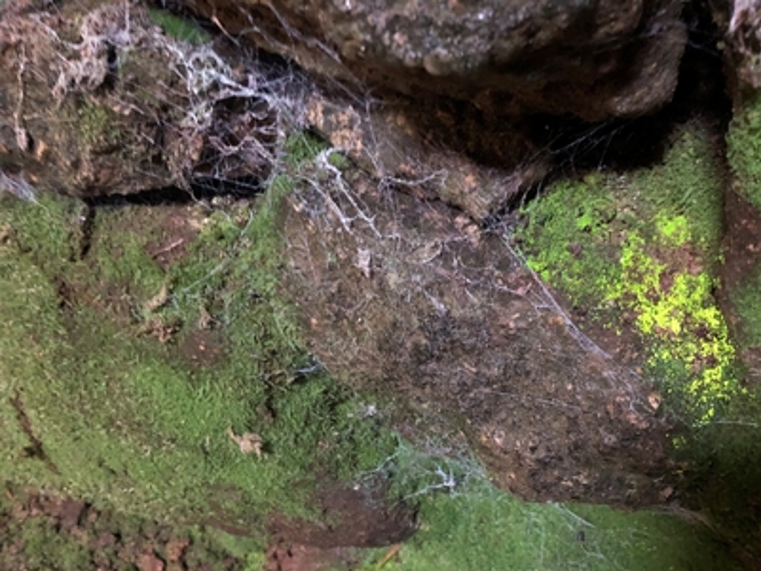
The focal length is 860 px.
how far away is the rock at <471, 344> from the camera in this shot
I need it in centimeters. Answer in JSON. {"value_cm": 54.8}
